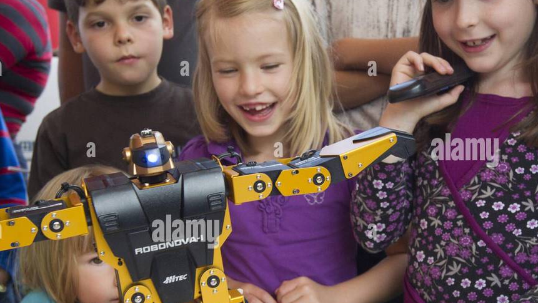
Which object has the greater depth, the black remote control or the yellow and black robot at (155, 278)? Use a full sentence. Checking the black remote control against the yellow and black robot at (155, 278), the farther from the camera turns out to be the black remote control.
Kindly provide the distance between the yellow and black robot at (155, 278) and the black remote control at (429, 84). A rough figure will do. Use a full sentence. The direct distance between the yellow and black robot at (155, 278) and the black remote control at (429, 84) works out to 0.44 m.
